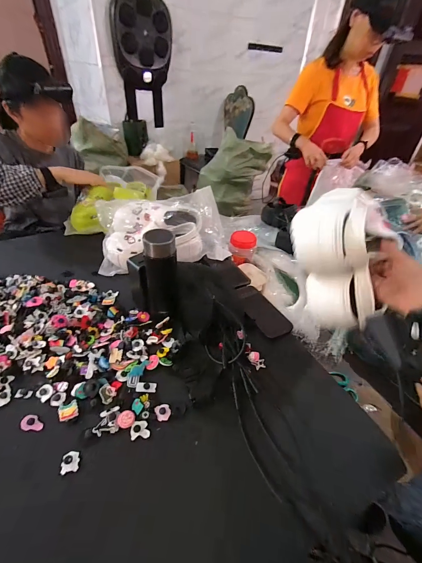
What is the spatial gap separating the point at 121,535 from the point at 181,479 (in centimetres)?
9.2

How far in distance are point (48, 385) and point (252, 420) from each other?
1.180 feet

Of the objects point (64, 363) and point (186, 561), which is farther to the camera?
point (64, 363)

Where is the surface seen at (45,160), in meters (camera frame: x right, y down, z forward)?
(-0.650, -0.475, 1.029)

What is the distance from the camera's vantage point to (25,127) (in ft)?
2.791

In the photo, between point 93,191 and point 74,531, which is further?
point 93,191

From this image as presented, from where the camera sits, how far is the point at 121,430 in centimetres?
41.5

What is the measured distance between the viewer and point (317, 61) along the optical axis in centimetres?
111.0

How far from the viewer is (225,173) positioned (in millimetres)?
2238

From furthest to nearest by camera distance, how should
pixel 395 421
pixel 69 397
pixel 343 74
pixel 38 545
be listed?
pixel 343 74 > pixel 395 421 > pixel 69 397 > pixel 38 545

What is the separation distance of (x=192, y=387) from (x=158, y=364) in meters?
0.083

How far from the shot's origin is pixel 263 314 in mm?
613

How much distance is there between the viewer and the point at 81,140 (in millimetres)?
1881

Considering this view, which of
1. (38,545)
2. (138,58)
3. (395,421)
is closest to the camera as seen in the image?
(38,545)

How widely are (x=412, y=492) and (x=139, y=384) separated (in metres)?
0.658

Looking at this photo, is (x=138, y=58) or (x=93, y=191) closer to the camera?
(x=93, y=191)

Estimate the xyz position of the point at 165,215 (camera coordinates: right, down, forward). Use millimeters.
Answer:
(-130, -186, 738)

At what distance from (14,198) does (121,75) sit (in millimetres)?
1997

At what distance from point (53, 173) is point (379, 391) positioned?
1.083 m

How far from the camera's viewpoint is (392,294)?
0.360 meters

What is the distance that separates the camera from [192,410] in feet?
1.437

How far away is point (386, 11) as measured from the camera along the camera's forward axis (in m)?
0.958

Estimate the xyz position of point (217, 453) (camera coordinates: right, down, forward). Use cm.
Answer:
(0.9, 26.3, 40.0)
